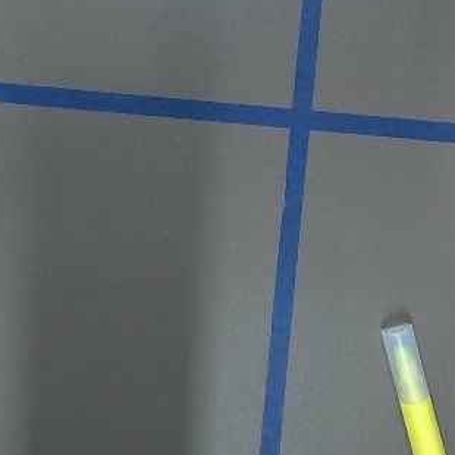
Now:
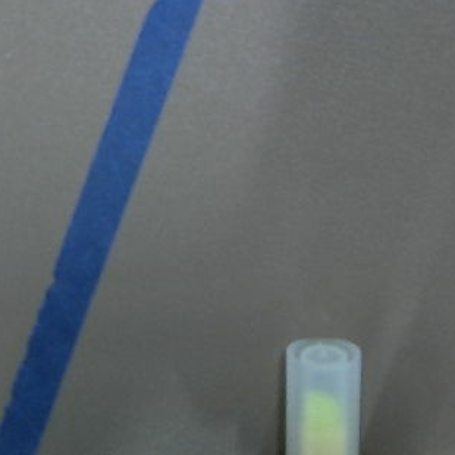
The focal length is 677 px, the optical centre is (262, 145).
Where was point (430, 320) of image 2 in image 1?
[433, 306]
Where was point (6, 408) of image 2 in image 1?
[265, 395]
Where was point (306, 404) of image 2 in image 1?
[391, 355]
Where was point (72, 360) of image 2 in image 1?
[288, 365]
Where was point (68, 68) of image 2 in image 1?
[256, 242]
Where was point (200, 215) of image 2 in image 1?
[325, 287]
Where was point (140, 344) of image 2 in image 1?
[314, 350]
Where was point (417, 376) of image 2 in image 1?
[436, 332]
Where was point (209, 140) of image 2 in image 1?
[320, 255]
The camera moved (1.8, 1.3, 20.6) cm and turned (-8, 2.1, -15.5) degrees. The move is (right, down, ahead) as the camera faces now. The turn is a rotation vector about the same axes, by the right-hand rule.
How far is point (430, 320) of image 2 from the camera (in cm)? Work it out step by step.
In image 1: (433, 306)
Lens distortion: small
Corrected for the turn = (433, 306) rotated by (8, -2.1, 15.5) degrees = (368, 244)
Shift in y = 244 - 320 = -76 px
Pixels from centre = 244 - 145 = 99 px
Depth = (focal length * move down - pixels from centre * move ahead) / shift = (677 * 1.3 - 99 * 20.6) / (-76) = (880.1 - 2039.4) / (-76) = -1159.3 / (-76) = 15.3 cm
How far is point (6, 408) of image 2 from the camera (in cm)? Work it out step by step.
In image 1: (265, 395)
Lens distortion: small
Corrected for the turn = (265, 395) rotated by (8, -2.1, 15.5) degrees = (189, 283)
Shift in x = 189 - 6 = 183 px
Pixels from centre = 189 - 262 = -73 px
Depth = (focal length * move right - pixels from centre * move ahead) / shift = (677 * 1.8 - (-73) * 20.6) / 183 = (1218.6 - (-1503.8)) / 183 = 2722.4 / 183 = 14.9 cm
